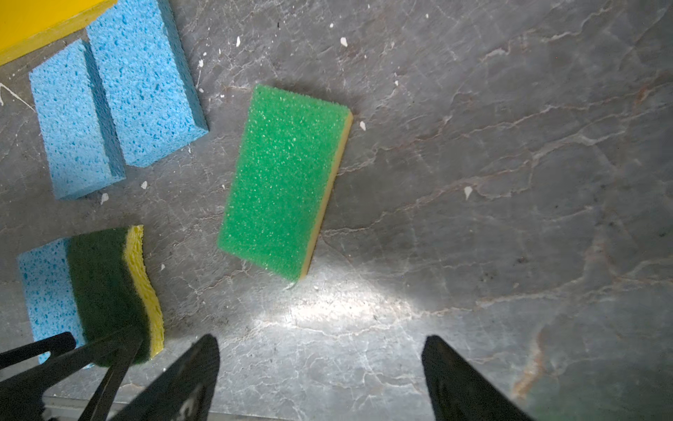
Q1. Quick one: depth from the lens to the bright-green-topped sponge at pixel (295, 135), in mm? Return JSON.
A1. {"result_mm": 156}

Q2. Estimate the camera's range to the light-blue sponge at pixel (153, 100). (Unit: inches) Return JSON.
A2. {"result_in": 7.5}

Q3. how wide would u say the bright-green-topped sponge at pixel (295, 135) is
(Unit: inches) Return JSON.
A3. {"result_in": 2.7}

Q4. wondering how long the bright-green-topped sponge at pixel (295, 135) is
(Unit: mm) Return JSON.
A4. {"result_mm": 111}

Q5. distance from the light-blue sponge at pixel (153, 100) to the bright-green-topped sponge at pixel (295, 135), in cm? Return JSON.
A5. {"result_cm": 12.8}

